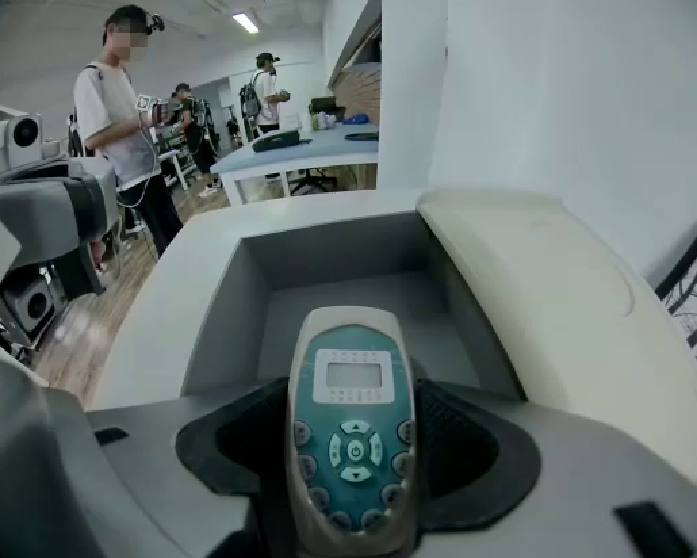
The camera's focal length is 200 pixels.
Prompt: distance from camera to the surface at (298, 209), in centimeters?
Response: The camera is 28 centimeters from the surface at (298, 209).

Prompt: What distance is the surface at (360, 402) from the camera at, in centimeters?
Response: Close to 8 centimeters.

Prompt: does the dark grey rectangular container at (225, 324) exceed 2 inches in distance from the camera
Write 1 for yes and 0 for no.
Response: 1

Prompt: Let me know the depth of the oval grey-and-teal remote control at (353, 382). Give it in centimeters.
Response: Looks like 8 centimeters.

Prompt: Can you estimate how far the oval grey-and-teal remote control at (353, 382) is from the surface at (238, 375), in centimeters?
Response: Looks like 7 centimeters.

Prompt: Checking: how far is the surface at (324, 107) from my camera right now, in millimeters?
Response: Around 1876 millimeters.

